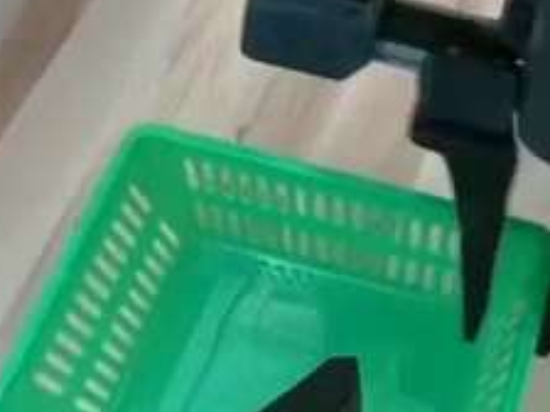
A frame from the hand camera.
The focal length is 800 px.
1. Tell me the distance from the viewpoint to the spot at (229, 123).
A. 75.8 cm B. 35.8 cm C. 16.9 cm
B. 35.8 cm
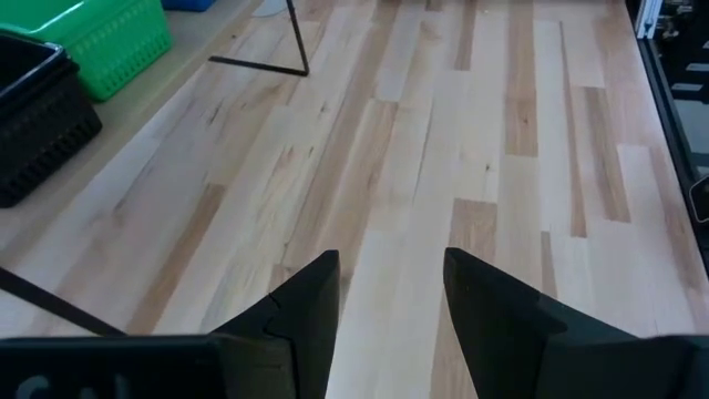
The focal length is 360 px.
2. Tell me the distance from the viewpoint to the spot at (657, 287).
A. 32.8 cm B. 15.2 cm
A. 32.8 cm
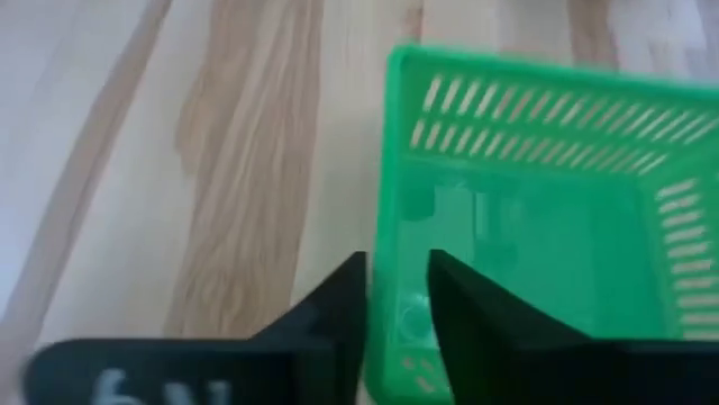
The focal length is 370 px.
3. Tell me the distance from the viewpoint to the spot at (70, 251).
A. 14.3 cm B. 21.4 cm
A. 14.3 cm
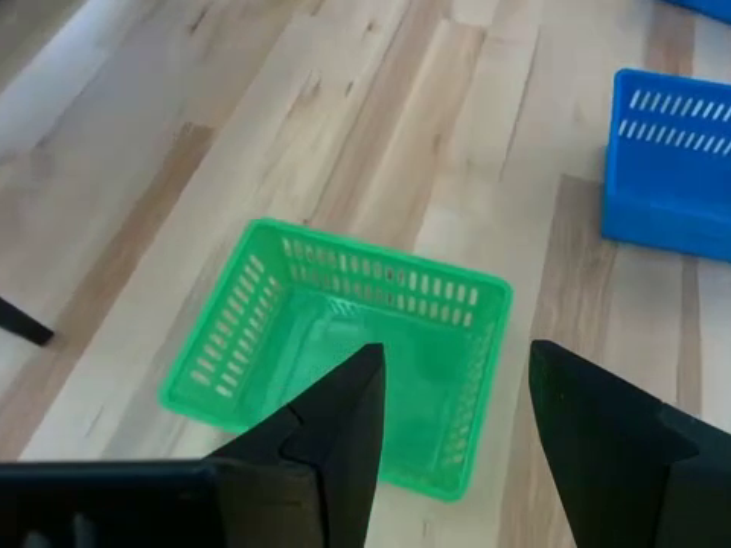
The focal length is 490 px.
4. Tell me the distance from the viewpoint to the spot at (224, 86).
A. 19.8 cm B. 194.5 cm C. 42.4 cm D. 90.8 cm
C. 42.4 cm
